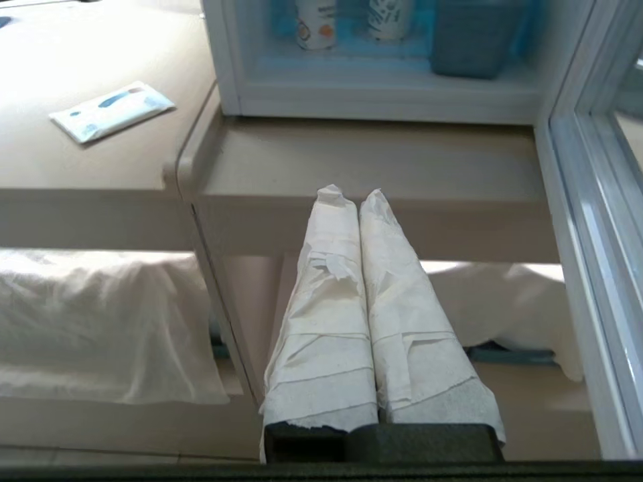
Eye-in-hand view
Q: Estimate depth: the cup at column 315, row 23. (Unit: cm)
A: 50.0 centimetres
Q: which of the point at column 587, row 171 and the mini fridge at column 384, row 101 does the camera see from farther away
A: The mini fridge at column 384, row 101
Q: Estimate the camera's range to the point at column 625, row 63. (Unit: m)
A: 0.345 metres
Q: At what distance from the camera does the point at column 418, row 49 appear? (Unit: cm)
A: 51.6 centimetres
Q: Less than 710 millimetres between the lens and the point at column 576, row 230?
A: Yep
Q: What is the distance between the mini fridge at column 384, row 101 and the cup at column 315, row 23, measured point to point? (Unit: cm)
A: 12.7 centimetres
